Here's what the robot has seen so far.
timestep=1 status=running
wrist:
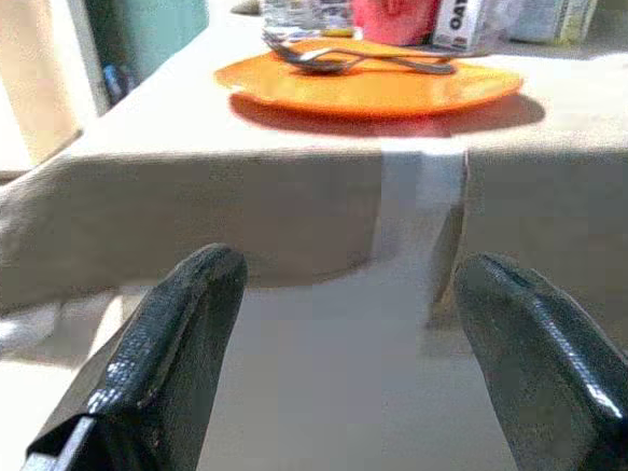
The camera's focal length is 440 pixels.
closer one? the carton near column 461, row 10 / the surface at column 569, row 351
the surface at column 569, row 351
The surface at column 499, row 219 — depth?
around 0.266 m
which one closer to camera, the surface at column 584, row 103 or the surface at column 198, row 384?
the surface at column 198, row 384
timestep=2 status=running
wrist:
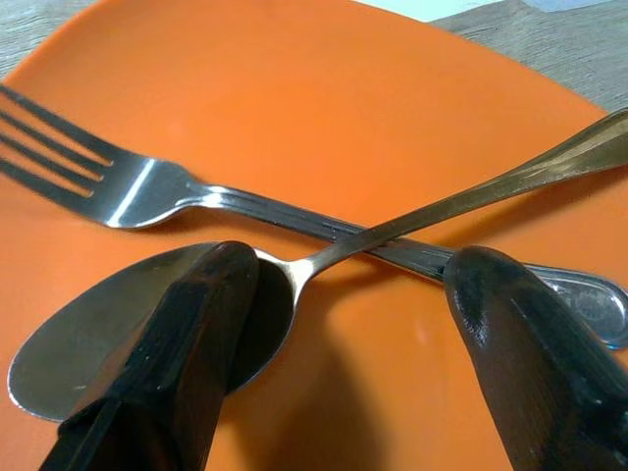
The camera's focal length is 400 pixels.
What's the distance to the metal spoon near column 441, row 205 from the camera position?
around 0.111 m
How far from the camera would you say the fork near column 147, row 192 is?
around 0.117 m
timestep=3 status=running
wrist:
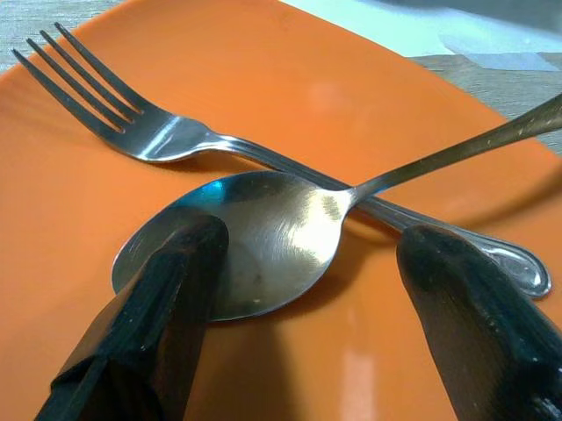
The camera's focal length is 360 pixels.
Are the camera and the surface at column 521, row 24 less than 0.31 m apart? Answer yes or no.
yes
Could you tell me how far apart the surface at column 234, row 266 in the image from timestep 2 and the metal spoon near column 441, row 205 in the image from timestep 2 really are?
around 0.060 m
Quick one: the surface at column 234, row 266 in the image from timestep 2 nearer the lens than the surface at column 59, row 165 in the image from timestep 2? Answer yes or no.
yes
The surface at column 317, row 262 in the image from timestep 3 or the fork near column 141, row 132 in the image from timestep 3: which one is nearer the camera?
the surface at column 317, row 262 in the image from timestep 3
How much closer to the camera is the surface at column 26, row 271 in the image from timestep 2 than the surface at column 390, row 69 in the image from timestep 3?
0.057 m
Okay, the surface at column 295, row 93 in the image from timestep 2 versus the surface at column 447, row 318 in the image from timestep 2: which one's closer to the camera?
the surface at column 447, row 318 in the image from timestep 2
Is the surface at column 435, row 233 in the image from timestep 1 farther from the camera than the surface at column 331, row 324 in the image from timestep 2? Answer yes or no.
yes
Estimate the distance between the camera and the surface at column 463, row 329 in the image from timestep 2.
around 0.090 m
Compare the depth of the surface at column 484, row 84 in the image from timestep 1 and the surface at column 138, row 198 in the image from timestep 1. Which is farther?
the surface at column 484, row 84 in the image from timestep 1
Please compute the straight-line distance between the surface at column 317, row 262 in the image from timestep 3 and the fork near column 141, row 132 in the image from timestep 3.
around 0.078 m
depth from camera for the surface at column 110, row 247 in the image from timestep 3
around 0.106 m
